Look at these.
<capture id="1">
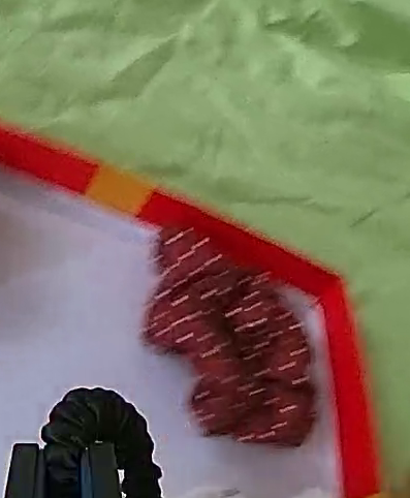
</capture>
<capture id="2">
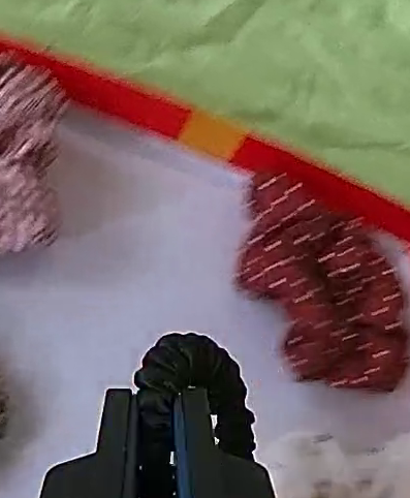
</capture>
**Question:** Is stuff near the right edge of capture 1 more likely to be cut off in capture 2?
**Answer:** Yes.

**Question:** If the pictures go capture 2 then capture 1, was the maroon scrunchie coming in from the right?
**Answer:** Yes.

